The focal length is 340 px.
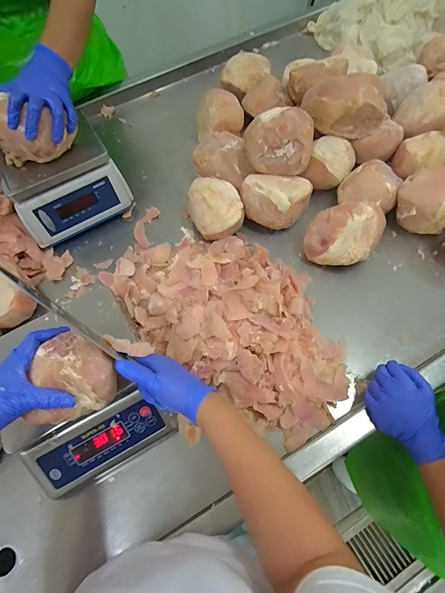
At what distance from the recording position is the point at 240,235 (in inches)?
29.03

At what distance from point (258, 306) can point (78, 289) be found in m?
0.387

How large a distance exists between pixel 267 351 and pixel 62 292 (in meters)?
0.454

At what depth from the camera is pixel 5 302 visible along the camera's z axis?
62.7 centimetres

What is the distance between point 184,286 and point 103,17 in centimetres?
107.5

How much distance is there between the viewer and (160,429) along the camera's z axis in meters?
0.543

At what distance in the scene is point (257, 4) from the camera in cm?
144.8

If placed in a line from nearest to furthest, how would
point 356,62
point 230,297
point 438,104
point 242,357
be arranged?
1. point 242,357
2. point 230,297
3. point 438,104
4. point 356,62

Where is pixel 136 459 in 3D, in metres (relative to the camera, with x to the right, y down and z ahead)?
(-0.142, 0.269, 0.561)

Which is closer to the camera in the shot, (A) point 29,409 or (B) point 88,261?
(A) point 29,409

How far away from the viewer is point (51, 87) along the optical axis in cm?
59.1

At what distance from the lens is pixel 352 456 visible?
1075 mm

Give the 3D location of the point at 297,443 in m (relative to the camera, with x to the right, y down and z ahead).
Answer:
(0.118, 0.232, 0.535)

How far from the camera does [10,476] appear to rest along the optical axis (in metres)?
0.571

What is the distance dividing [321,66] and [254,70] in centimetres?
19.2

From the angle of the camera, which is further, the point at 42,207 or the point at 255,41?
the point at 255,41

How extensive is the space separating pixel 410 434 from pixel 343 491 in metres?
0.905

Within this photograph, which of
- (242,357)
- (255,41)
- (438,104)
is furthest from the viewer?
(255,41)

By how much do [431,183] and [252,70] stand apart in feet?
1.706

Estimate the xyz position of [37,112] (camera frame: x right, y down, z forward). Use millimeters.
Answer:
(-308, -307, 566)

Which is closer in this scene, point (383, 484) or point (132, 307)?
point (132, 307)

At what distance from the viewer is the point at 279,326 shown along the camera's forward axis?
579 millimetres

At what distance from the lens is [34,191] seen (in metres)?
0.657
